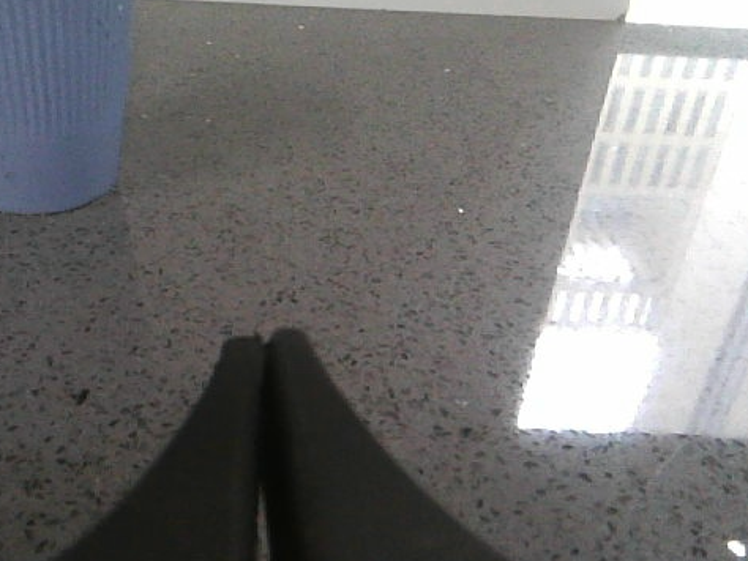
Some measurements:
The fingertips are 7 centimeters off the countertop.
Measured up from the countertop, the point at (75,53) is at 6 centimeters.
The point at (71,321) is 0 centimeters above the countertop.
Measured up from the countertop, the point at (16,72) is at 6 centimeters.
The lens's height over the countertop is 15 centimeters.
